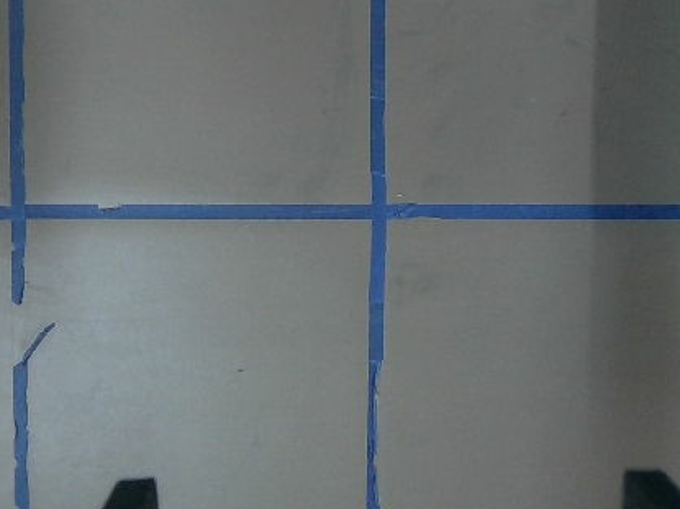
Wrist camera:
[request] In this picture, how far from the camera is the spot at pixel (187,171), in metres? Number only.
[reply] 0.515
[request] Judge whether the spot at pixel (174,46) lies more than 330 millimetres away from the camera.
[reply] yep
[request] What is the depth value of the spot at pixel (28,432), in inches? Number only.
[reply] 21.1
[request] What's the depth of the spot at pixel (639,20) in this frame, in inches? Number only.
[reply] 19.8
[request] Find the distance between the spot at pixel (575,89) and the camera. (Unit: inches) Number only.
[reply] 20.1
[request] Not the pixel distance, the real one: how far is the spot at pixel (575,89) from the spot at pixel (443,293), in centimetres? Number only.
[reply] 16.6
